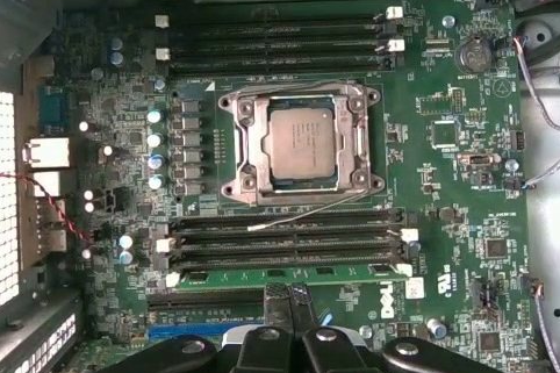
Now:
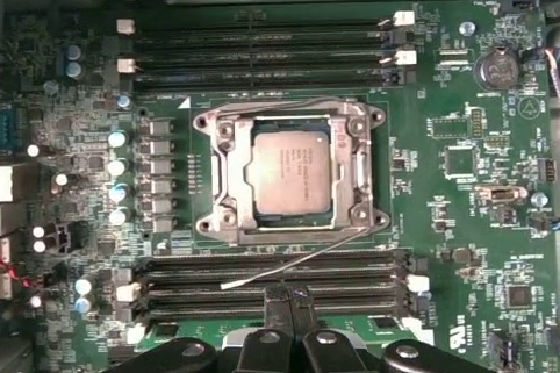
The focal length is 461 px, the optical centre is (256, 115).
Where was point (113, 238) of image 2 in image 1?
[150, 202]
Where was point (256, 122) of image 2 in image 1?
[271, 101]
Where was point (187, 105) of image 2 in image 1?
[212, 88]
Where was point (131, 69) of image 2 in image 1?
[167, 56]
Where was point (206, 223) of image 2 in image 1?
[229, 188]
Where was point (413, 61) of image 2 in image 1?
[402, 48]
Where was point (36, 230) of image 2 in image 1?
[87, 194]
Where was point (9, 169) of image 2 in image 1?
[67, 140]
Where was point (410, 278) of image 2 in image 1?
[403, 230]
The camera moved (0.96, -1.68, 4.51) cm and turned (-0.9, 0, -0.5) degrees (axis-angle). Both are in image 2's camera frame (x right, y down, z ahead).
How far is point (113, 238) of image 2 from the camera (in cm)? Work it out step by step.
Match in image 1: (150, 202)
Lens distortion: small
Without the rotation = (150, 202) rotated by (0.9, 0, 0.5) degrees = (150, 194)
Disparity in y = 194 - 238 = -44 px
Pixels from centre = 194 - 115 = 79 px
Depth = (focal length × move down - pixels from centre × move ahead) / disparity = (461 × (-1.68) - 79 × 4.51) / (-44) = (-774.48 - 356.29) / (-44) = -1130.77 / (-44) = 25.7 cm
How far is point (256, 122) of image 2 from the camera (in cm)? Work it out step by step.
Match in image 1: (271, 101)
Lens distortion: small
Without the rotation = (271, 101) rotated by (0.9, 0, 0.5) degrees = (271, 94)
Disparity in y = 94 - 122 = -28 px
Pixels from centre = 94 - 115 = -21 px
Depth = (focal length × move down - pixels from centre × move ahead) / disparity = (461 × (-1.68) - (-21) × 4.51) / (-28) = (-774.48 - (-94.71)) / (-28) = -679.77 / (-28) = 24.3 cm
